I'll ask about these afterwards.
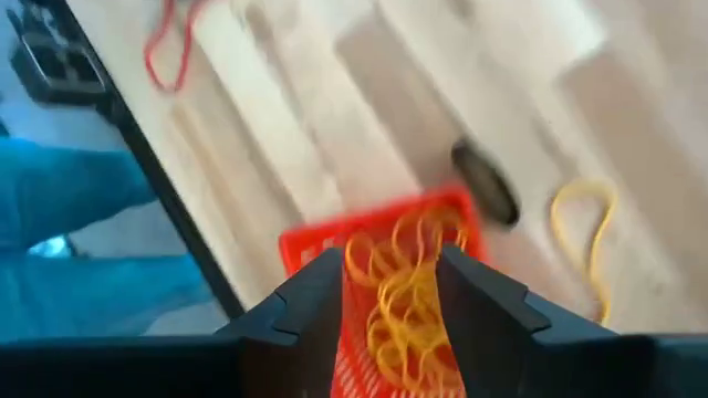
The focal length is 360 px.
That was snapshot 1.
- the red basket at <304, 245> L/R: Left
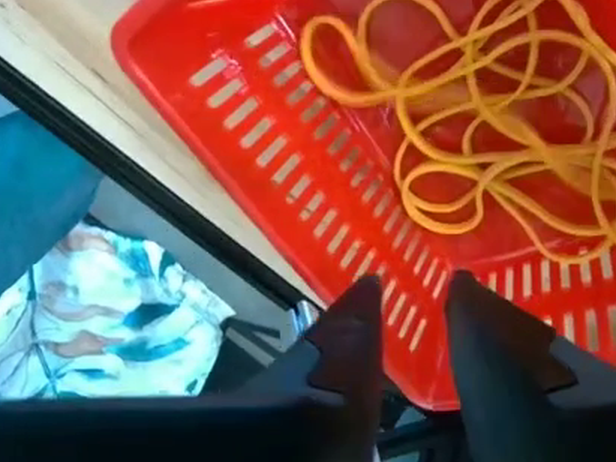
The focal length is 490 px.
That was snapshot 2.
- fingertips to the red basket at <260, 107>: 7.6cm
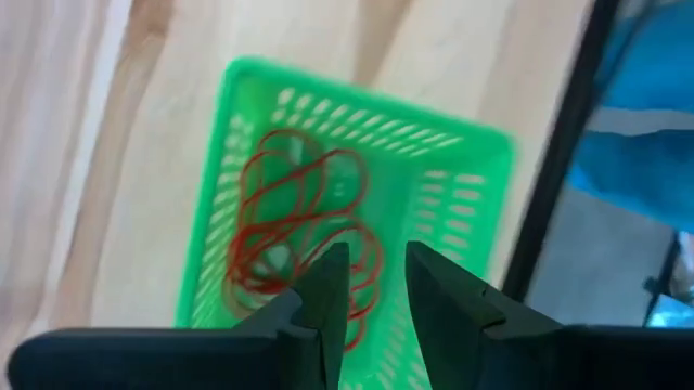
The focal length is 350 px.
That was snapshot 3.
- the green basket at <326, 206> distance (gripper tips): 7.5cm
